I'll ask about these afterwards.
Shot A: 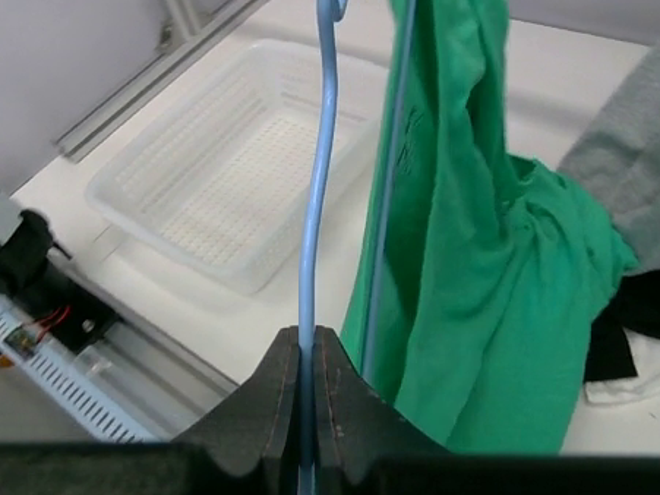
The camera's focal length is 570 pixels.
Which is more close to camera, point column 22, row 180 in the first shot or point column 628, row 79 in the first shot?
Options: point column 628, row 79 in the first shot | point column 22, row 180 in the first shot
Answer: point column 628, row 79 in the first shot
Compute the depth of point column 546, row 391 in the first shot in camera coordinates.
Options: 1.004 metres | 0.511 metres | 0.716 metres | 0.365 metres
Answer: 0.511 metres
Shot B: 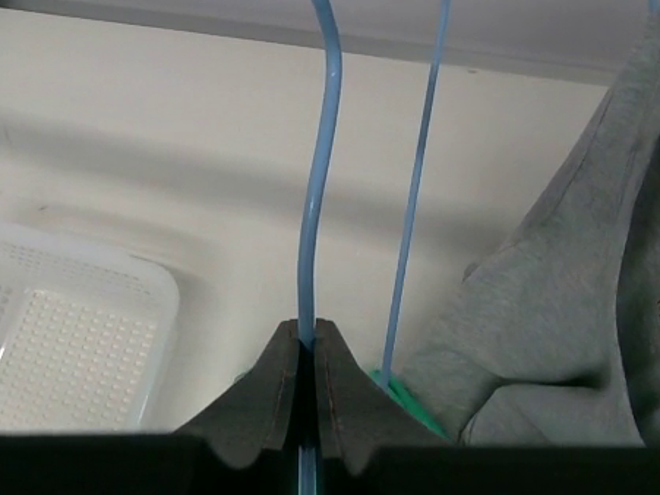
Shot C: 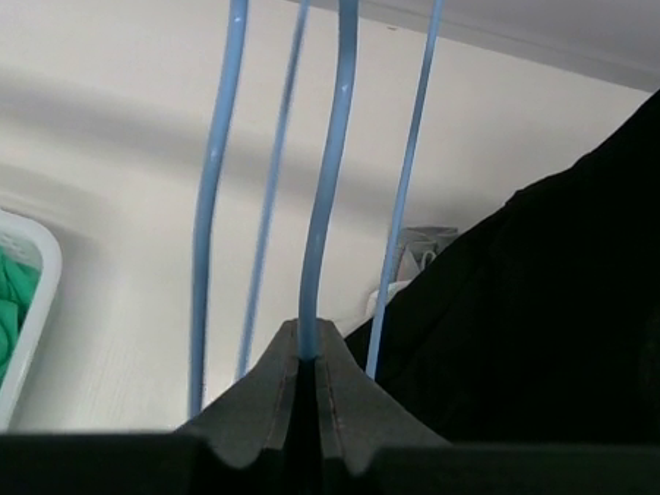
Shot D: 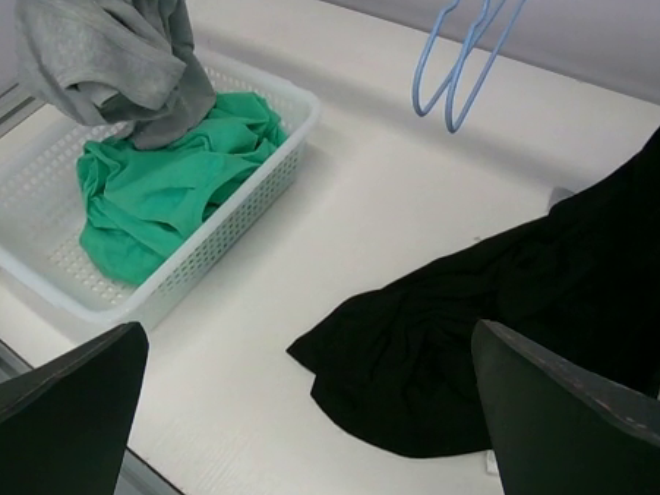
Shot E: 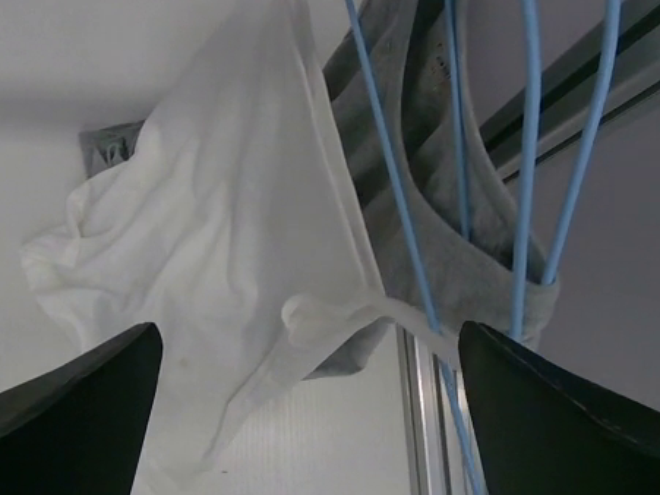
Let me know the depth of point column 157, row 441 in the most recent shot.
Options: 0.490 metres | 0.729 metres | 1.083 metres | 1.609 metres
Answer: 0.490 metres
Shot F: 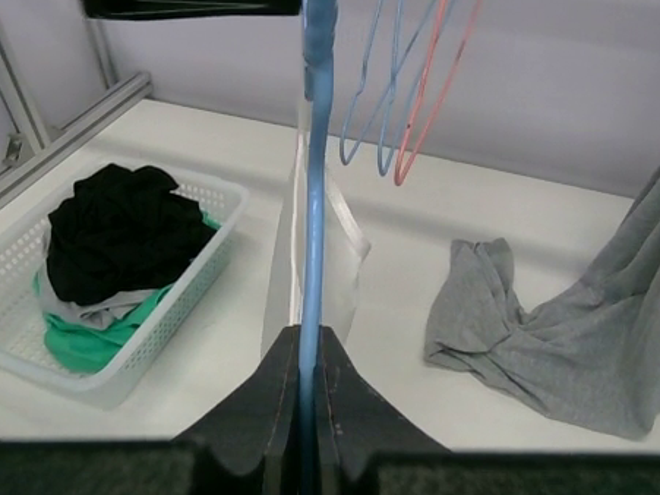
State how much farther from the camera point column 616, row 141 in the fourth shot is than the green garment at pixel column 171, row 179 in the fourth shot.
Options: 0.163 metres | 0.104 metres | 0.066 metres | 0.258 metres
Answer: 0.163 metres
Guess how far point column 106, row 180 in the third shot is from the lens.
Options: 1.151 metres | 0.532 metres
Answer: 0.532 metres
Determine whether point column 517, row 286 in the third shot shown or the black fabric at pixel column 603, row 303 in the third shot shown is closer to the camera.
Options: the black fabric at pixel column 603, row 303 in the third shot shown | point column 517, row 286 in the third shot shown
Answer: the black fabric at pixel column 603, row 303 in the third shot shown
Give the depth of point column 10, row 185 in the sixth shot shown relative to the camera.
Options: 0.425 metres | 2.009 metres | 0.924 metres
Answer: 0.924 metres
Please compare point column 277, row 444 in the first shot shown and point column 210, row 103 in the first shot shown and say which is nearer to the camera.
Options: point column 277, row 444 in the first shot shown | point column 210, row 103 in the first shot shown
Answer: point column 277, row 444 in the first shot shown
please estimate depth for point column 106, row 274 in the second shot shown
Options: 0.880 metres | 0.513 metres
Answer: 0.513 metres
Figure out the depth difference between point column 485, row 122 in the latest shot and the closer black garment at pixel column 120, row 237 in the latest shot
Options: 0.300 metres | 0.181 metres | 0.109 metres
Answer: 0.300 metres
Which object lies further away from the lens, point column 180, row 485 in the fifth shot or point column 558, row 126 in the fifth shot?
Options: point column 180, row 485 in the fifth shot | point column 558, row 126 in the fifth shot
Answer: point column 180, row 485 in the fifth shot
